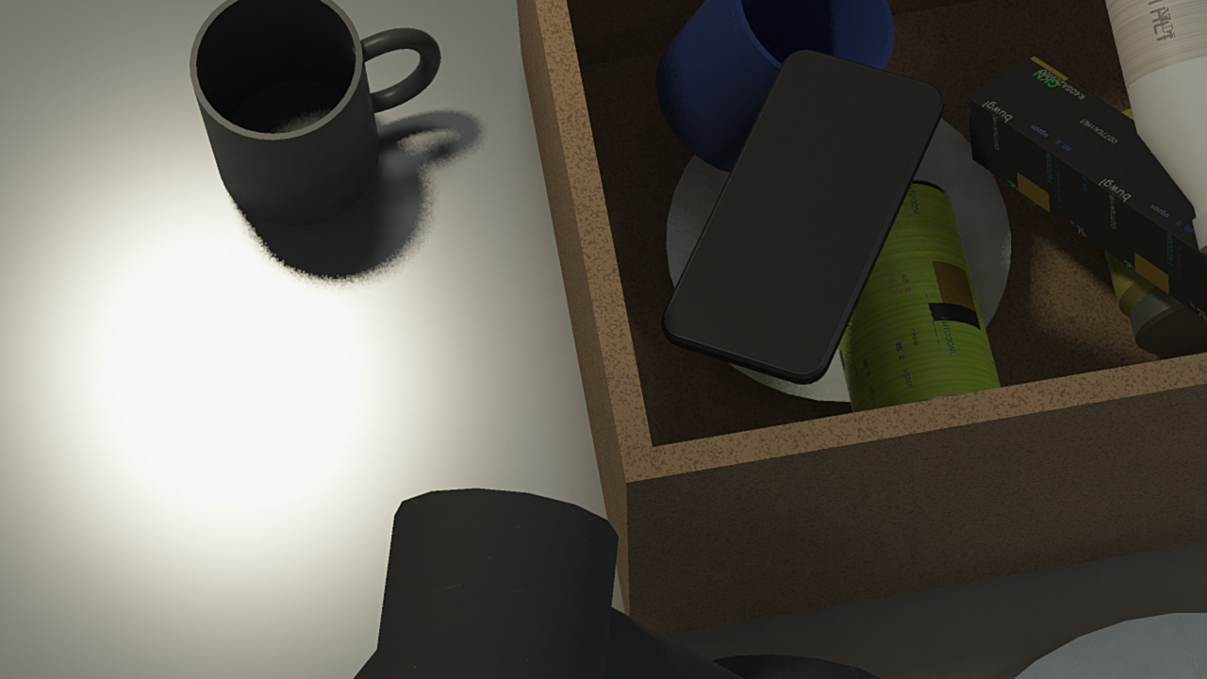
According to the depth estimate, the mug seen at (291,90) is 155 cm from the camera.
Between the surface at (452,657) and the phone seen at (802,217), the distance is 30 cm.
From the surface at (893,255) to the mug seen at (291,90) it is 32 cm.
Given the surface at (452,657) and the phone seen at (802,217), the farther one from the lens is the phone seen at (802,217).
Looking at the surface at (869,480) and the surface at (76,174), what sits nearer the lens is the surface at (869,480).
